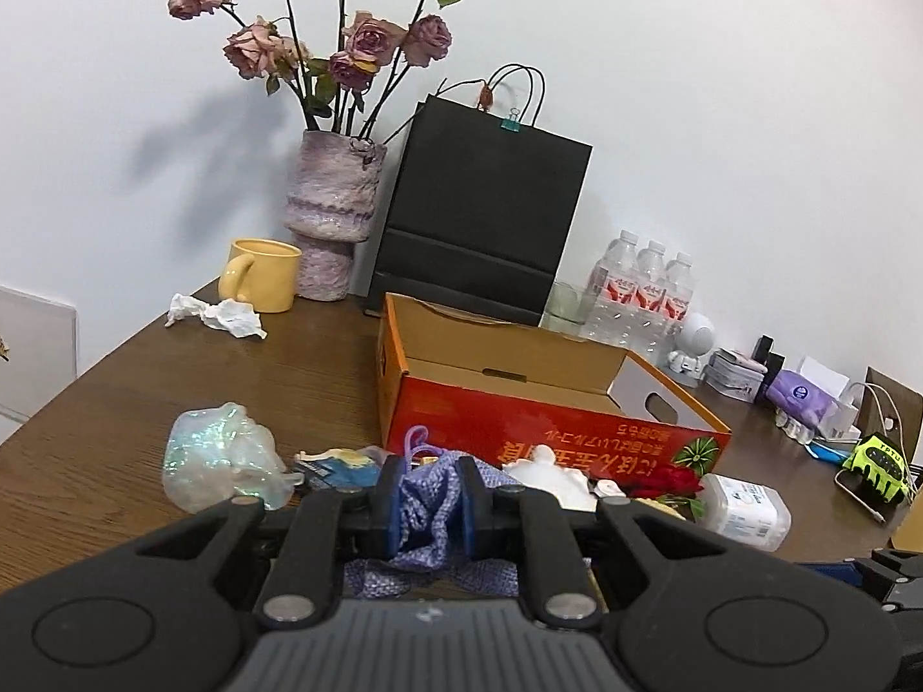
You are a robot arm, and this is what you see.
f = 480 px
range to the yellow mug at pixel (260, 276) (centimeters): 56
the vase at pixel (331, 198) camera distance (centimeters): 62
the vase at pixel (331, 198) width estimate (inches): 5
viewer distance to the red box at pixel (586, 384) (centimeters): 61
